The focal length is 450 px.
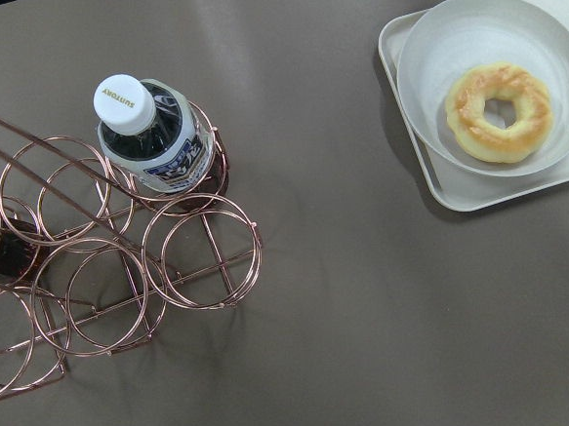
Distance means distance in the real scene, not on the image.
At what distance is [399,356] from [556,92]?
320 mm

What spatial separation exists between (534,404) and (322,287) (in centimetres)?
22.4

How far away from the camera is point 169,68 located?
488 millimetres

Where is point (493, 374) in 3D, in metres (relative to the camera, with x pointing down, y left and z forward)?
(0.153, -0.197, 0.427)

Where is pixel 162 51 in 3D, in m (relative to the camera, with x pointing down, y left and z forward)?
(-0.175, 0.132, 0.492)

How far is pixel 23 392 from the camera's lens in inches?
16.41

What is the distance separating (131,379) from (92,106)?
0.282m

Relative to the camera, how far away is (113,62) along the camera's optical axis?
48.9 cm

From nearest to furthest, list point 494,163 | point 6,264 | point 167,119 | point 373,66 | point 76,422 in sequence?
point 167,119
point 6,264
point 76,422
point 494,163
point 373,66

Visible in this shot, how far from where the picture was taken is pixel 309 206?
45.9 cm

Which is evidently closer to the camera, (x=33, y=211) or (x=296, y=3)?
(x=33, y=211)

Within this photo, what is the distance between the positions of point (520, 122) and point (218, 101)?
304 millimetres

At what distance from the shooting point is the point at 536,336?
435 millimetres

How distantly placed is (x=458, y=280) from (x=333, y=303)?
12.4 cm

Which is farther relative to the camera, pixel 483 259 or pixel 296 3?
pixel 296 3

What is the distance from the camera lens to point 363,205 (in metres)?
0.459

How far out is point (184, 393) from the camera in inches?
16.60

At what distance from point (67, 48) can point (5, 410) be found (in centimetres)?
37.4

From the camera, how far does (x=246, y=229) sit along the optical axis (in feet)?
1.488

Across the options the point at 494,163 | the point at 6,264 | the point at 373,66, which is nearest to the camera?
the point at 6,264

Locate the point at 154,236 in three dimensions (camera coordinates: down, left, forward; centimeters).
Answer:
(2.3, 13.0, 45.2)

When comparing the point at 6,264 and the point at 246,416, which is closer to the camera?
the point at 6,264

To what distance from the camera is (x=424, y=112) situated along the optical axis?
1.554 feet
